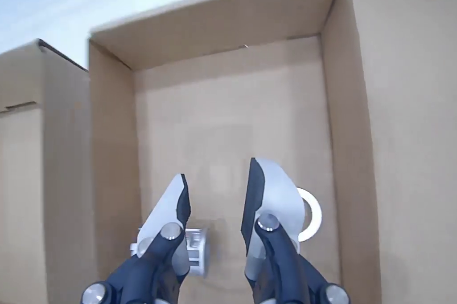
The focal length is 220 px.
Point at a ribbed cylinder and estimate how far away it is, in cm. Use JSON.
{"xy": [197, 251], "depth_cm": 18.3}
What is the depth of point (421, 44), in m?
0.116
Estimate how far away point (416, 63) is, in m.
0.117
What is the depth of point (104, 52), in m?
0.195
